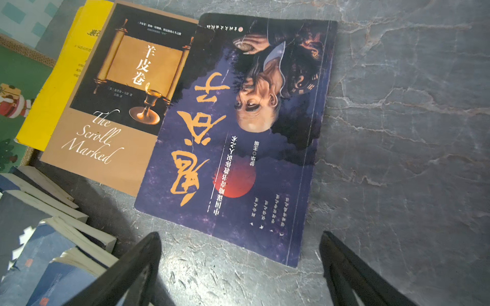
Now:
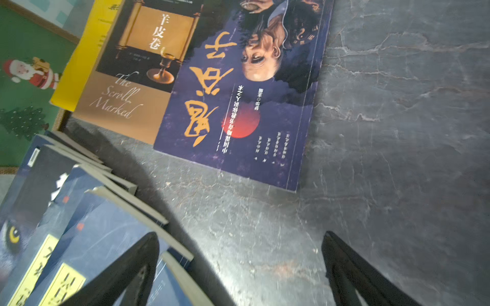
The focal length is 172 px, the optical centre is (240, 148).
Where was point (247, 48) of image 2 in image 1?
[241, 93]
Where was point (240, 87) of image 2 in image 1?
[234, 138]
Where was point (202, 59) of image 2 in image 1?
[192, 102]
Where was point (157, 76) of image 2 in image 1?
[141, 115]
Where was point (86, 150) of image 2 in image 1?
[59, 189]
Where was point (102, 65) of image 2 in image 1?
[78, 101]
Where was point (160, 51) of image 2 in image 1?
[145, 87]
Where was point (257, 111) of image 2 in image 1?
[252, 168]
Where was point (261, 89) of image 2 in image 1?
[257, 142]
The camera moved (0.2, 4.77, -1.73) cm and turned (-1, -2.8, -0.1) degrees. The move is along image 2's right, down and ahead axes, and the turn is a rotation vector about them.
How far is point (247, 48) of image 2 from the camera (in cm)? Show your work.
Match in image 1: (241, 93)
Lens distortion: small, but non-square pixels can throw off triangulation
Estimated depth ≈ 18.8 cm
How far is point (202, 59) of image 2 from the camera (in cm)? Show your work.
Match in image 1: (192, 102)
Lens distortion: small, but non-square pixels can throw off triangulation
Estimated depth ≈ 19.7 cm
